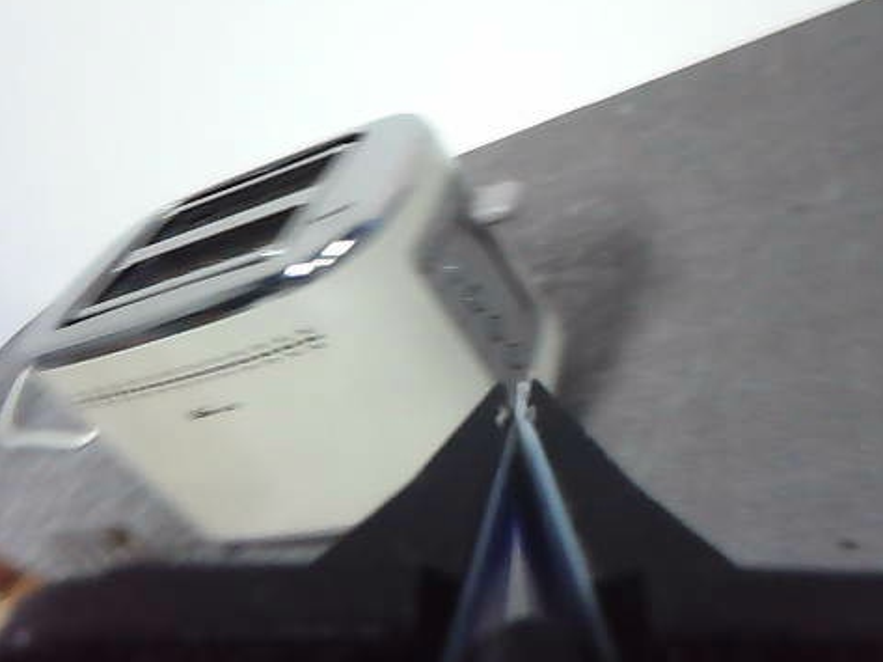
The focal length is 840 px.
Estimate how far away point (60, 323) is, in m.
0.45
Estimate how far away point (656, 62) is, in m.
0.79
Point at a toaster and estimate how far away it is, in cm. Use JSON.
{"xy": [282, 342], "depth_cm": 38.1}
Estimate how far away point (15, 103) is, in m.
0.93
